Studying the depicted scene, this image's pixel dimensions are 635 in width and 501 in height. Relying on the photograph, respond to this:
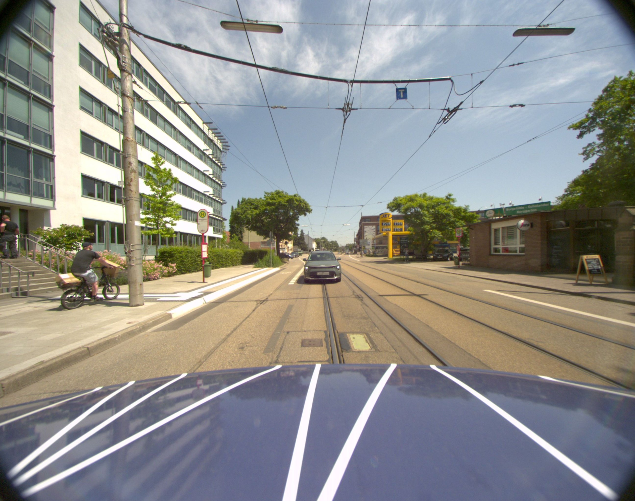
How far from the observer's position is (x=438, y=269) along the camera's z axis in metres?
19.7

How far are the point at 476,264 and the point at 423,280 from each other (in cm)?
800

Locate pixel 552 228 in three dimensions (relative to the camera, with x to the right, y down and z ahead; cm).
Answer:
(1271, -134, 1212)

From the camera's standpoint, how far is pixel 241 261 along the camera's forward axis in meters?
25.3

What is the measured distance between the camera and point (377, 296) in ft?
27.7

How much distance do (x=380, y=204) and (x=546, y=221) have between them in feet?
33.4

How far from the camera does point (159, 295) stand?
8.43 m

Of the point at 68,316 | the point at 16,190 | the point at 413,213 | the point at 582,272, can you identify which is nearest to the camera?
the point at 68,316

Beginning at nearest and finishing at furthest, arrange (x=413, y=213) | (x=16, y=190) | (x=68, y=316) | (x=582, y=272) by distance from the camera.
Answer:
(x=68, y=316), (x=582, y=272), (x=16, y=190), (x=413, y=213)

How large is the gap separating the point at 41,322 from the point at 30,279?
553 centimetres

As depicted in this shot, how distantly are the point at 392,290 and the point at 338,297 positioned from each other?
2838 mm

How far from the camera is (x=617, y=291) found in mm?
8264

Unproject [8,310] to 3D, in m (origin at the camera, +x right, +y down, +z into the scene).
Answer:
(-8.87, 1.64, 6.38)

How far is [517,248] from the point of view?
47.1 ft

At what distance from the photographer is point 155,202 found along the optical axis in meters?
13.5

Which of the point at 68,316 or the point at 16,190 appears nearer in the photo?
the point at 68,316

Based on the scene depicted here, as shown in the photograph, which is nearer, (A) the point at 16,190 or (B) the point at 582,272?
(B) the point at 582,272

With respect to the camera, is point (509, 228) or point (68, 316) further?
point (509, 228)

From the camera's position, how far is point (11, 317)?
5.79 meters

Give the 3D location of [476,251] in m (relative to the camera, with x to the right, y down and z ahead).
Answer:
(12.36, -0.13, 17.43)

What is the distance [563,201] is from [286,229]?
238 ft

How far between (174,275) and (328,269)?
9.71 meters

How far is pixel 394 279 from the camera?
13156 mm
